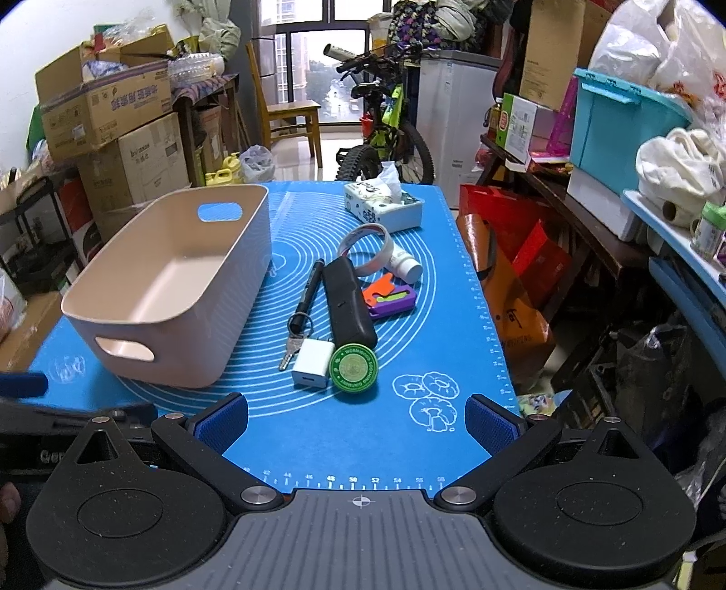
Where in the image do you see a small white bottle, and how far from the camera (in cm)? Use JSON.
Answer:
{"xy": [406, 266], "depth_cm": 45.7}

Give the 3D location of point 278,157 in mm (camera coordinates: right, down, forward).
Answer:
(-633, -1238, 2339)

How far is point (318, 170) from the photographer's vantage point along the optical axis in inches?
83.34

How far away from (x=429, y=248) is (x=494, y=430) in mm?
472

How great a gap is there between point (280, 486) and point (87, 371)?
12.49 inches

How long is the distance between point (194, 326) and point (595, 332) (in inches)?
34.41

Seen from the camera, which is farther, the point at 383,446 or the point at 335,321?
the point at 335,321

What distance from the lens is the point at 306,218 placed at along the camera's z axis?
61.9cm

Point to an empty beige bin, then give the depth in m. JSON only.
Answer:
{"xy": [182, 336], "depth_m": 0.273}

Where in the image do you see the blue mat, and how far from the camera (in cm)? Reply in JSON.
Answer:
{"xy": [354, 445], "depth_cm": 30.4}

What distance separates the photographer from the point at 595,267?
74.9 cm

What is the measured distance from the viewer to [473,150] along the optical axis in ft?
4.608

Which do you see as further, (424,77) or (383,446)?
(424,77)

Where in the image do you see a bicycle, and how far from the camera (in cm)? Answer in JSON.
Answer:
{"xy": [386, 136], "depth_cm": 107.8}

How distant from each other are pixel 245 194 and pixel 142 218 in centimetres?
16.7

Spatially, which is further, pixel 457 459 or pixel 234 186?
pixel 234 186

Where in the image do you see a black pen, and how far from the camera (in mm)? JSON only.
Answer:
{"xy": [311, 288], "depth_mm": 444}

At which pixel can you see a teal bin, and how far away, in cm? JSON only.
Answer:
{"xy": [622, 123], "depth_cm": 47.9}

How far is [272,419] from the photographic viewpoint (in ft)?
1.051

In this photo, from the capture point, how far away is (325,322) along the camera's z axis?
0.421 metres

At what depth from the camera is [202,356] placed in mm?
305

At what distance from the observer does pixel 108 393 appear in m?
0.325

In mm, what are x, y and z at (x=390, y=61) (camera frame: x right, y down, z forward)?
(125, -1121, 1164)
